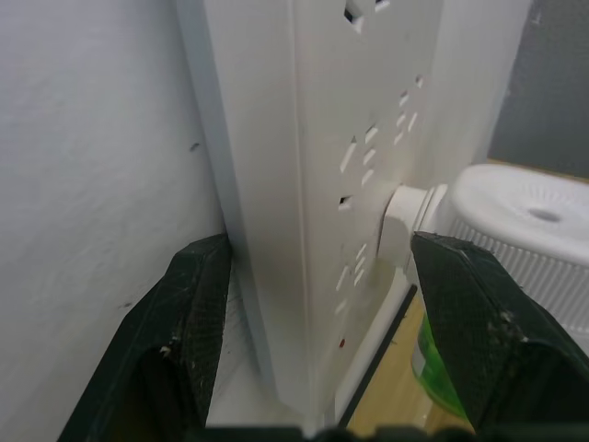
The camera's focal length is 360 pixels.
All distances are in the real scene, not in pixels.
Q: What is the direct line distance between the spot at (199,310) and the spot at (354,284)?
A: 6.8 centimeters
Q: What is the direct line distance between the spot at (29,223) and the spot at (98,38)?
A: 3.5 centimeters
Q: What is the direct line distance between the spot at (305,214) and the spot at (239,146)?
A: 1.9 centimeters
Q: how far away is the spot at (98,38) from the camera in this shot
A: 6.4 centimeters
